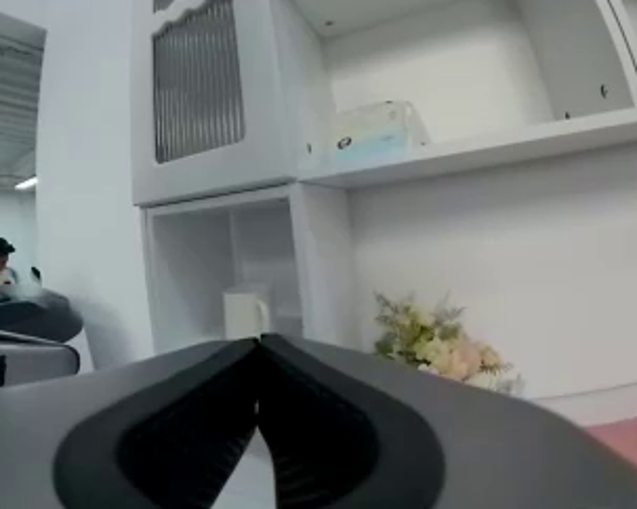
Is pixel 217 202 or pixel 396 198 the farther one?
pixel 396 198

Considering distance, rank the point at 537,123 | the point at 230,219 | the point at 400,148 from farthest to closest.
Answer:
1. the point at 230,219
2. the point at 537,123
3. the point at 400,148

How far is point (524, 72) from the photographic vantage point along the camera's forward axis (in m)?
0.46

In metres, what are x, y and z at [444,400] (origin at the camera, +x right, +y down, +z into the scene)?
(0.031, 0.036, 0.077)

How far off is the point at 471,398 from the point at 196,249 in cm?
57.7

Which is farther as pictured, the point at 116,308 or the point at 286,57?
the point at 116,308

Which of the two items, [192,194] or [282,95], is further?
[192,194]

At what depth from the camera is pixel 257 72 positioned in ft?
1.18

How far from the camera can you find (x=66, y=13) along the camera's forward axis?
94.2 centimetres

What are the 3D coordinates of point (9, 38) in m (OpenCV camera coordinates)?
(-1.663, -1.100, 0.964)

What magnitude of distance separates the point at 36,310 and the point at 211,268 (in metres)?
0.49

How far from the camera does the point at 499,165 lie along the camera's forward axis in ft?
1.69

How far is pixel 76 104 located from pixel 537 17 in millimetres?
1436

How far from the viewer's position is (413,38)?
0.51 m

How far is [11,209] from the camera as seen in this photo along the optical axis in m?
4.35

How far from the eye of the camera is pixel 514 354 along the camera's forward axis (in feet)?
1.81

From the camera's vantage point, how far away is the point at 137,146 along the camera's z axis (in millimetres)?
458

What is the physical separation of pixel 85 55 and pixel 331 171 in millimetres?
1257

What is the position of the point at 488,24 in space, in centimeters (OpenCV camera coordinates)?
(33.0, -39.8, 46.1)

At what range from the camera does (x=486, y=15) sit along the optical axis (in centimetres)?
45.9

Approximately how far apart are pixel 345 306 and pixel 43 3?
2085mm

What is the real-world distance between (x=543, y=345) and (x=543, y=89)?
1.455ft

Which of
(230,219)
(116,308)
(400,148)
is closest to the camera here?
(400,148)
